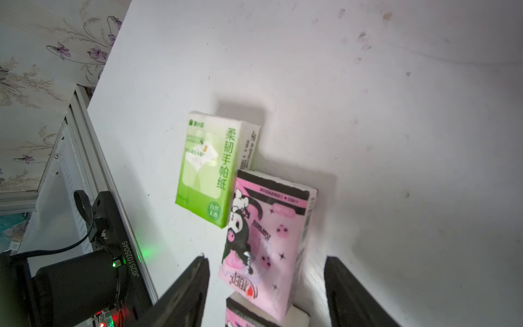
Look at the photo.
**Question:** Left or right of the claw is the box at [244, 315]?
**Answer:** Left.

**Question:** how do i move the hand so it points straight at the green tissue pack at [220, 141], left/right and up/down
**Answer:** 2.9 centimetres to the left, then 4.5 centimetres up.

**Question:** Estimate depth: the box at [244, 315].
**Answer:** 11.4 centimetres.

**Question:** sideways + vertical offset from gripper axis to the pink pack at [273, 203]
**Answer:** 0.6 centimetres to the right, then 2.0 centimetres up.

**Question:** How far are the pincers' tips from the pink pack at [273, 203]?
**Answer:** 3.1 centimetres.

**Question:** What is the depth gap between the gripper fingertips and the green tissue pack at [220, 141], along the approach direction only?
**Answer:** 5.4 centimetres.

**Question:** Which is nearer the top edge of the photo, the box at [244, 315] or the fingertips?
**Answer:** The fingertips.

